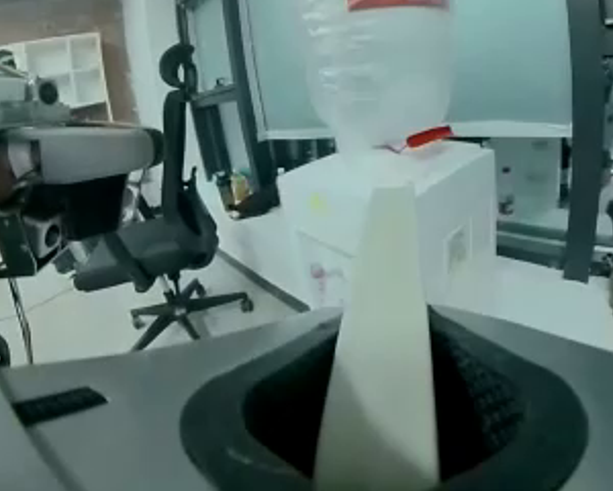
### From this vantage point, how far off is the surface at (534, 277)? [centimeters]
~77.0 centimeters

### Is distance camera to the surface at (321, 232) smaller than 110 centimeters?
yes

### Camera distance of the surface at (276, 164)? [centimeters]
~187.5 centimeters

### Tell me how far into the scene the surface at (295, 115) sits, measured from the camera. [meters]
~1.481 meters

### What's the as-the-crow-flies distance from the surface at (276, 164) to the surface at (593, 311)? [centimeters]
~171.8 centimeters

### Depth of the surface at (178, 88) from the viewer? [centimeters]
~105.2 centimeters

